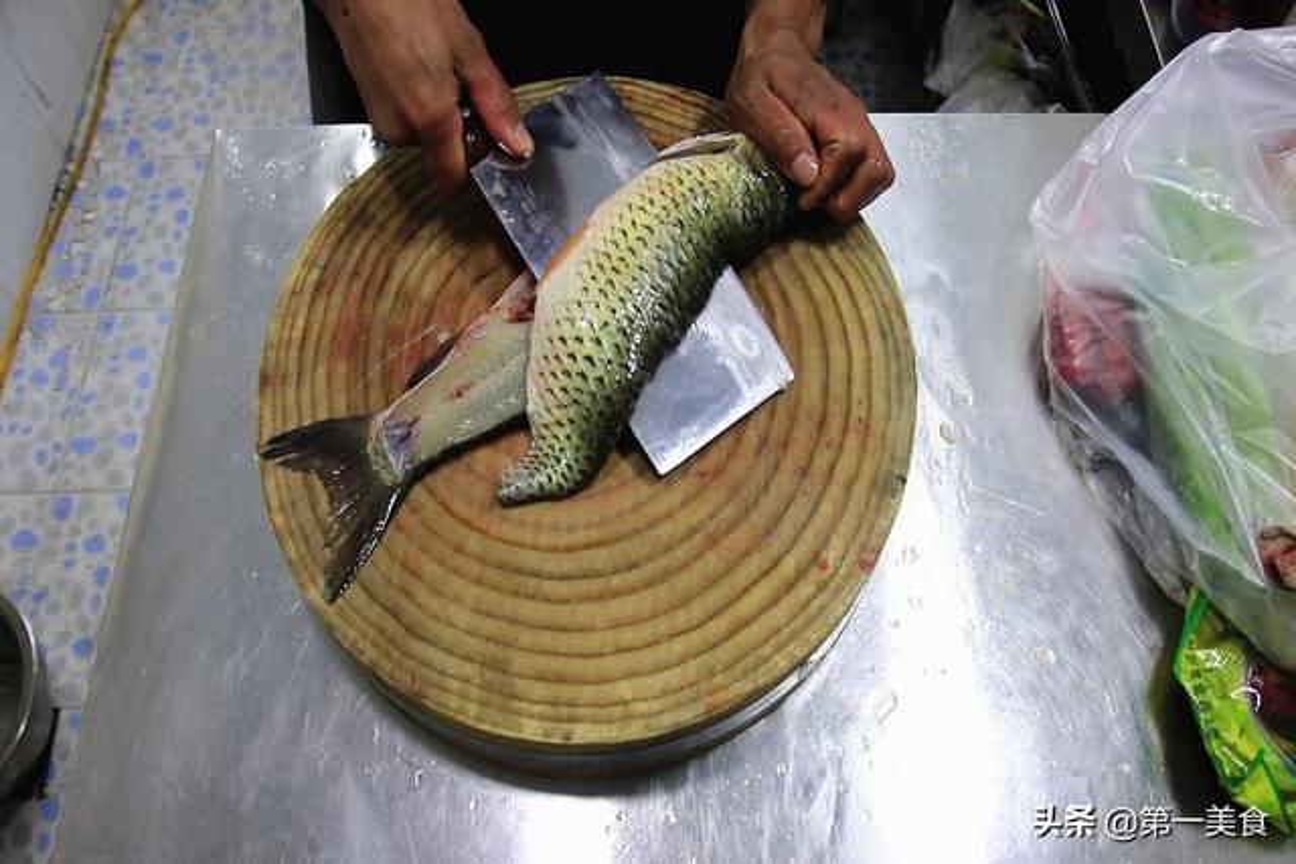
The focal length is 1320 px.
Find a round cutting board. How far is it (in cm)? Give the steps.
Location: (616, 547)
Endpoints: (264, 407), (877, 547)
Apparent size = sqrt((877 - 264)^2 + (547 - 407)^2) = 629 px
True size ≈ 34.3 cm
Depth = focal length * true size / apparent size = 1320 * 34.3 / 629 = 72.0 cm
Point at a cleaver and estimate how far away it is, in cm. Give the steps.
Location: (561, 207)
Endpoints: (533, 110), (736, 421)
Apparent size = sqrt((736 - 533)^2 + (421 - 110)^2) = 371 px
True size ≈ 21.6 cm
Depth = focal length * true size / apparent size = 1320 * 21.6 / 371 = 76.9 cm
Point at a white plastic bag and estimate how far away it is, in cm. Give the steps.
Location: (1189, 326)
Endpoints: (1177, 59), (1274, 660)
Apparent size = sqrt((1274 - 1177)^2 + (660 - 59)^2) = 609 px
True size ≈ 35.9 cm
Depth = focal length * true size / apparent size = 1320 * 35.9 / 609 = 77.8 cm
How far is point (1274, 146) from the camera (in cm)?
79.9
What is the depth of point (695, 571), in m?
0.713
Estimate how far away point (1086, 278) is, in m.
0.809
